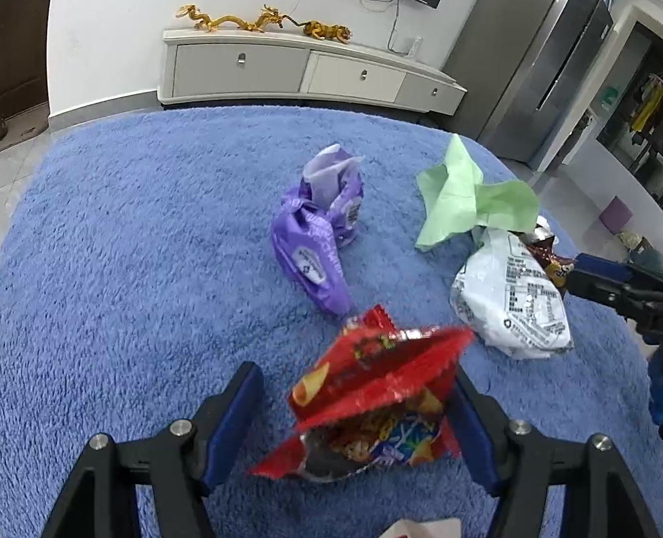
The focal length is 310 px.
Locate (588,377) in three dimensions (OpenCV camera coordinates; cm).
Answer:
(21.5, 9.0, 17.8)

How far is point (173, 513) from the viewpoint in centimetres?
4.2

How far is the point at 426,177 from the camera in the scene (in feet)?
0.767

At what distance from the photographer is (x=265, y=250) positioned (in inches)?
6.84

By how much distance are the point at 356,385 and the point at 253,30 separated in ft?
4.930

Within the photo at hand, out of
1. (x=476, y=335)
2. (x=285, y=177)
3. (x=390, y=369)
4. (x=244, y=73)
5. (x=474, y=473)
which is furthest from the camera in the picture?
(x=244, y=73)

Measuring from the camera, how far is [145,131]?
0.222 metres

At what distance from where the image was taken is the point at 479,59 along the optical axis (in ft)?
5.089

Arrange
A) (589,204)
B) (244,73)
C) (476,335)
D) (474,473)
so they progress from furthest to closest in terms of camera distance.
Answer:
(589,204) → (244,73) → (476,335) → (474,473)

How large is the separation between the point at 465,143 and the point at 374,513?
1.535 ft

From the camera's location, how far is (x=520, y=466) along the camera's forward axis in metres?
0.052

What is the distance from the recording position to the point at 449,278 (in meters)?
0.202

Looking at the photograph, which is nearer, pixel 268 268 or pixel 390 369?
pixel 390 369

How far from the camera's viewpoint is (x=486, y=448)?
2.50 inches

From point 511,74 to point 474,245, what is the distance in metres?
1.980

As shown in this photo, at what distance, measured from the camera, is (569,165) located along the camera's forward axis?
2.922 metres

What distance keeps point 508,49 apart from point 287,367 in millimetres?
2220

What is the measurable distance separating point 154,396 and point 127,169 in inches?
6.74

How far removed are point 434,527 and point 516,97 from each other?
218.4 centimetres

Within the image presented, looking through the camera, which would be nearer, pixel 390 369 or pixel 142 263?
pixel 390 369

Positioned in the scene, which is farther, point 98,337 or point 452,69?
point 452,69

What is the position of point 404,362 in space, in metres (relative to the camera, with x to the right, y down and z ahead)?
(0.023, 0.030, 0.092)

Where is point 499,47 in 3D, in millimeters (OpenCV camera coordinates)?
(1060, -1479, 1389)
